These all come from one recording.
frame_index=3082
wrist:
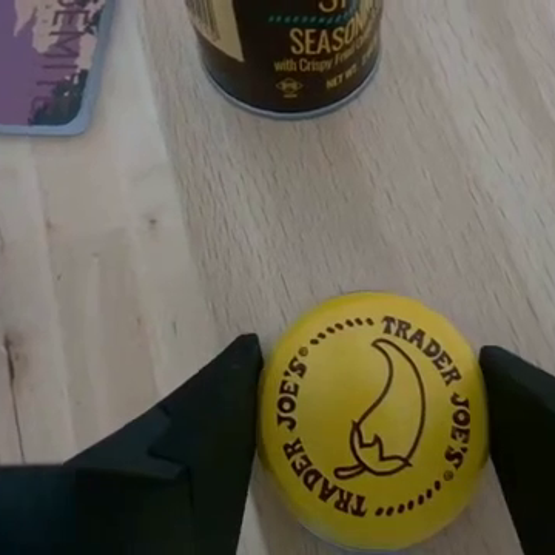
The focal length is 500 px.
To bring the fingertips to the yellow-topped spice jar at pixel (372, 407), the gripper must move 0.1 in to the left, 0.0 in down and 0.6 in back.
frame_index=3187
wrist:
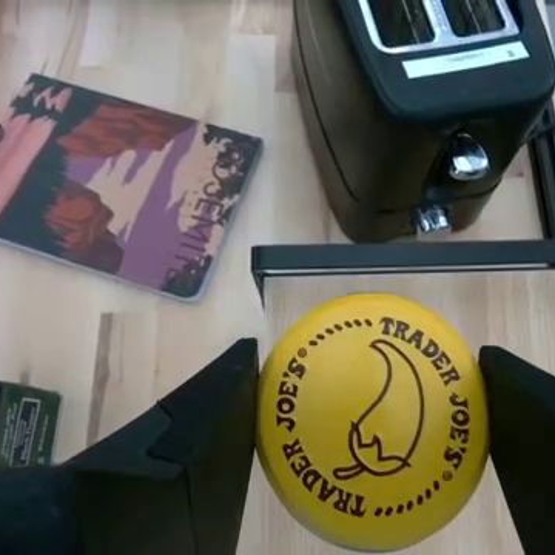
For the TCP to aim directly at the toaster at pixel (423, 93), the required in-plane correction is 1.7 in to the right and 2.2 in up.
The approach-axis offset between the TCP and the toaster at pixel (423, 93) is 7.6 in.
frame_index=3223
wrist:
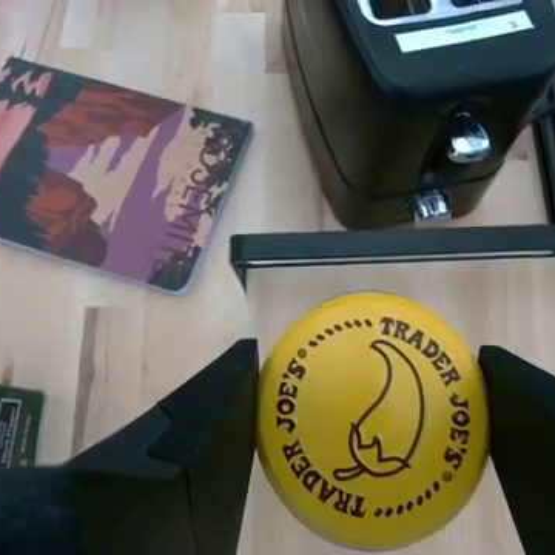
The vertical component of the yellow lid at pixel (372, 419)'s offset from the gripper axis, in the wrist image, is 0.1 in down.
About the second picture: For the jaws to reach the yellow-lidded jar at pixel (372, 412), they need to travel 0.1 in to the left, 0.1 in down and 0.6 in back.
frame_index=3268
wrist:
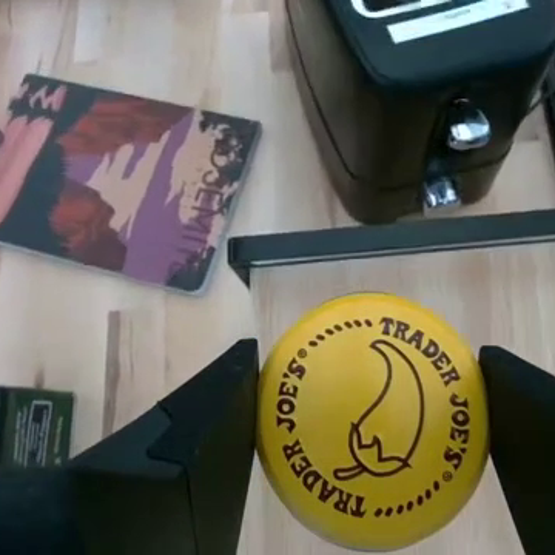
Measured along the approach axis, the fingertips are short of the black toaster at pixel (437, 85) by 6.8 in.
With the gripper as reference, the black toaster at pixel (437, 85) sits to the right.
